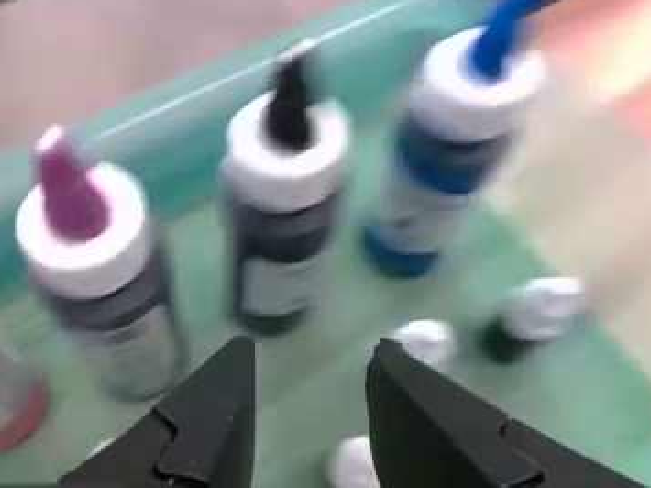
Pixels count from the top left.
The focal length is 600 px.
Q: The spot at pixel 120,400 — depth in m? A rough figure will do.
A: 0.19 m
Q: Distance from the spot at pixel 120,400 to the spot at pixel 552,318 in m? A rough figure will do.
A: 0.15 m
Q: Depth check: is the spot at pixel 375,290 in front of the spot at pixel 461,13 from the camera's point of view?
A: yes
